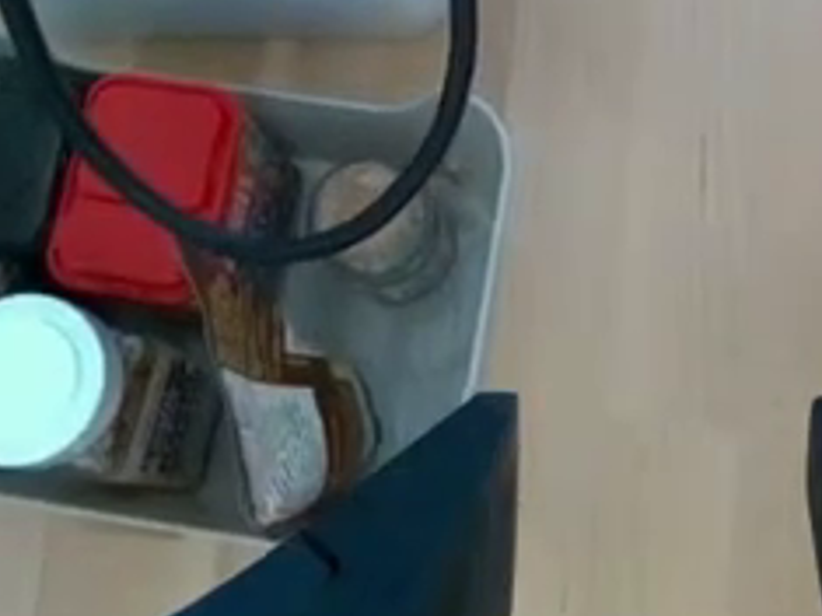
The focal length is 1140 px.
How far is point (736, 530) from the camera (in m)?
0.39
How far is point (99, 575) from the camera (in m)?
0.39
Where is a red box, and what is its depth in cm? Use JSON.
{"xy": [169, 124], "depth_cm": 33.3}
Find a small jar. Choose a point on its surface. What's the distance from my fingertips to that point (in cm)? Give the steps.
Where the fingertips would meet: pixel (660, 444), depth ~ 11.0 cm
Small jar: pixel (75, 393), depth ~ 28.8 cm
Ahead = object depth - fingertip depth = 28.8 - 11.0 = 17.8 cm
Right of the fingertips ~ -13.3 cm
Down from the fingertips ~ 1.8 cm
Total distance = sqrt(ahead**2 + right**2 + down**2) = sqrt(17.8**2 + (-13.3)**2 + 1.8**2) = 22.3 cm
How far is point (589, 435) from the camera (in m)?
0.39
